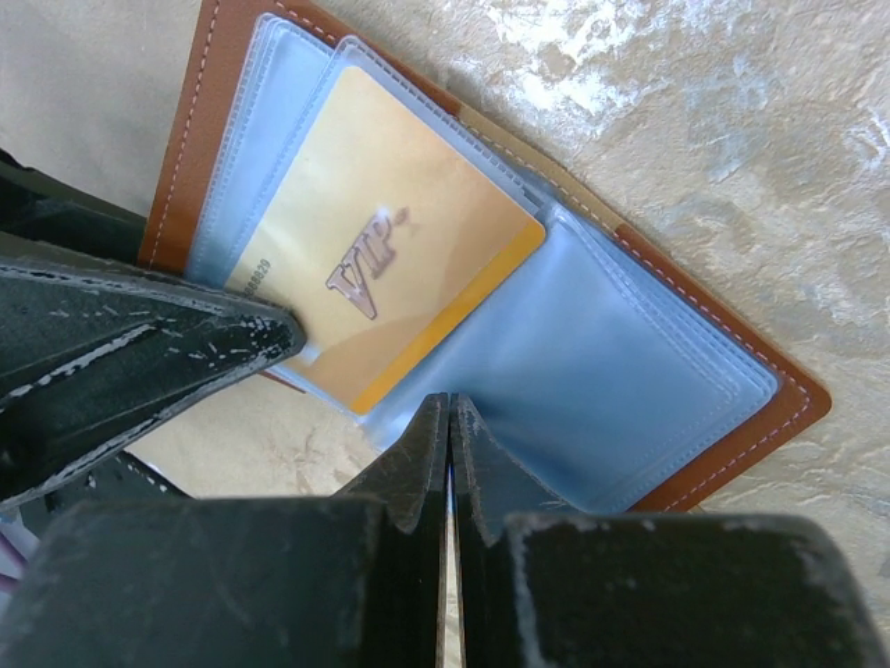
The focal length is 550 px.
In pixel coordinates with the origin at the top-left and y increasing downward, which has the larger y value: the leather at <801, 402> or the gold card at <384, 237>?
the leather
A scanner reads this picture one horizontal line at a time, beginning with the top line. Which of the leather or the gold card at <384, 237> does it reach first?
the gold card
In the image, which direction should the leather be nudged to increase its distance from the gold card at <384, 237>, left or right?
right
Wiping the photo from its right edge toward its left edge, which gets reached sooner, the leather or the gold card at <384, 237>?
the leather
